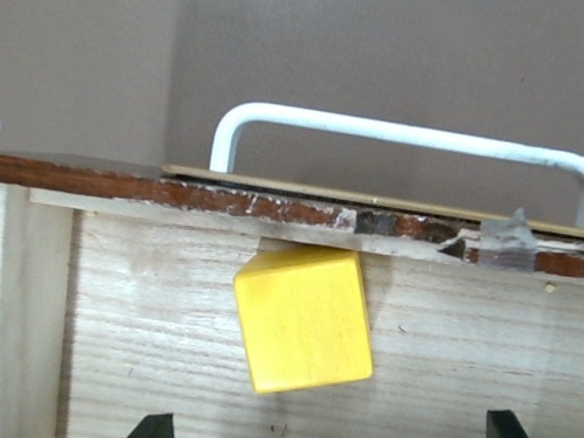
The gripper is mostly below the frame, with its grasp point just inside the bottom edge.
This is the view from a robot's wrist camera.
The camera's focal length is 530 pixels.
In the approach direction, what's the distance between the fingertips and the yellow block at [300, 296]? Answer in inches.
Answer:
1.7
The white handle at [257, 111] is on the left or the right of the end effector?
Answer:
left
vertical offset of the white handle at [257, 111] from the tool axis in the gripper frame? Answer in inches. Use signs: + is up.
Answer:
4.0
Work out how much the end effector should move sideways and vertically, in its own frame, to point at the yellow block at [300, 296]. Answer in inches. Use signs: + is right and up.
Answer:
-0.6, 1.2
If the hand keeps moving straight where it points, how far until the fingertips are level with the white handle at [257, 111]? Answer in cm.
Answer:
6.2
